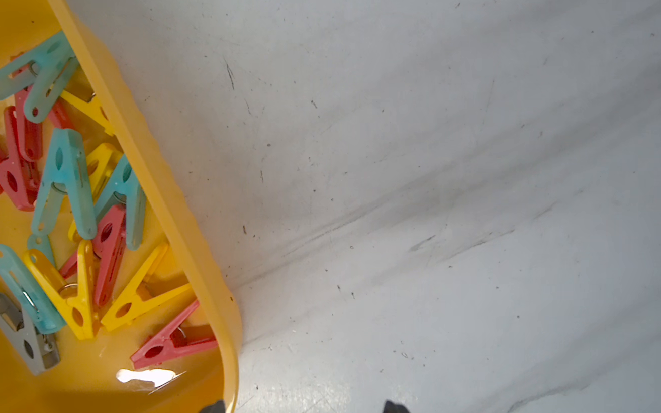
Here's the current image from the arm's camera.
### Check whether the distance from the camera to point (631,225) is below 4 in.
No

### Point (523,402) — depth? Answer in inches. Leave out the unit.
8.0

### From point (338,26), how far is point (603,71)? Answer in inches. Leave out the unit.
6.0

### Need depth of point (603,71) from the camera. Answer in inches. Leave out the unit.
8.2

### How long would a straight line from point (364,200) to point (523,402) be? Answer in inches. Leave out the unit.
5.8

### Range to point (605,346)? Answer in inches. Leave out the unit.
8.1

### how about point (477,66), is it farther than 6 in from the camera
Yes

